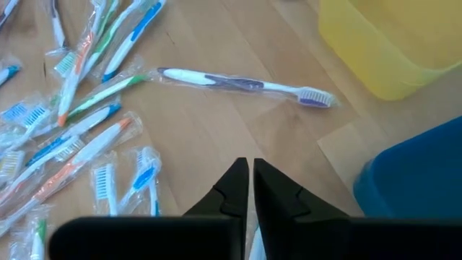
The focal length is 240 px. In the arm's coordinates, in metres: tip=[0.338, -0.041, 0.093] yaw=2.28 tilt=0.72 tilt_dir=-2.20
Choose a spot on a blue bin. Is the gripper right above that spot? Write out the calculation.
Blue bin: at (408, 183)
Spot straight below the gripper: (266, 188)
Offset right in the image ≈ 0.115 m
Offset up in the image ≈ 0.002 m
Image right, in the arm's axes = (cos(yaw), sin(yaw)) = (cos(2.28), sin(2.28)) = (-0.651, 0.759)
Image up, in the arm's axes = (-sin(yaw), cos(yaw)) = (-0.759, -0.651)
Move = offset right × image right + offset up × image up = 0.115 × (-0.651, 0.759) + 0.002 × (-0.759, -0.651) = (-0.076, 0.086) m
Goal = tip + move = (0.338, -0.041) + (-0.076, 0.086) = (0.262, 0.045) m
Length of the move = √((-0.076)² + 0.086²) = 0.115 m
Lined up (within 0.02 m)? 0.115 ≥ 0.02, so no
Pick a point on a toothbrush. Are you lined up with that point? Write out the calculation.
Toothbrush: at (312, 97)
Spot straight below the gripper: (266, 188)
Offset right in the image ≈ 0.045 m
Offset up in the image ≈ 0.079 m
Image right, in the arm's axes = (cos(yaw), sin(yaw)) = (cos(2.28), sin(2.28)) = (-0.651, 0.759)
Image up, in the arm's axes = (-sin(yaw), cos(yaw)) = (-0.759, -0.651)
Move = offset right × image right + offset up × image up = 0.045 × (-0.651, 0.759) + 0.079 × (-0.759, -0.651) = (-0.089, -0.017) m
Goal = tip + move = (0.338, -0.041) + (-0.089, -0.017) = (0.249, -0.058) m
Length of the move = √((-0.089)² + (-0.017)²) = 0.091 m
Lined up (within 0.02 m)? 0.091 ≥ 0.02, so no
